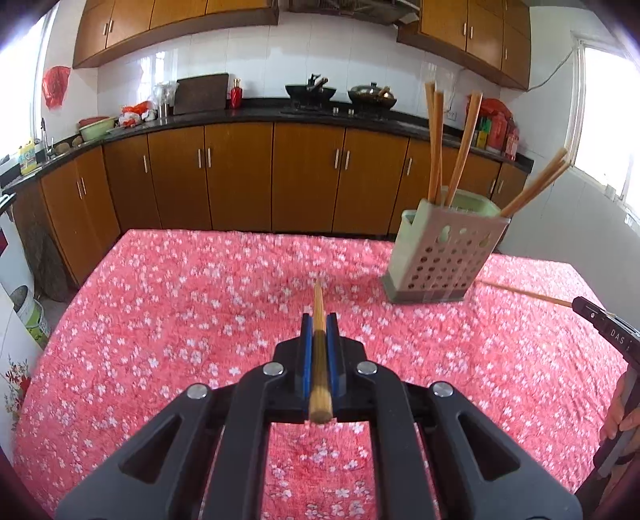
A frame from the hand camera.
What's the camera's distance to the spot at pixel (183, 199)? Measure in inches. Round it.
Maybe 51 in.

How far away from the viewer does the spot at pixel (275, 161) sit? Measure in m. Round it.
Looks like 1.25 m.

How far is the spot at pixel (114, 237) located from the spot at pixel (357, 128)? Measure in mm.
The distance is about 1728 mm.

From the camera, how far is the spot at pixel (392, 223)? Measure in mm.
The depth is 1566 mm.

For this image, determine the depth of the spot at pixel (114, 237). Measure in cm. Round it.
Close to 127 cm.

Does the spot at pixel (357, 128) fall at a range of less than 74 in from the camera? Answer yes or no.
Yes

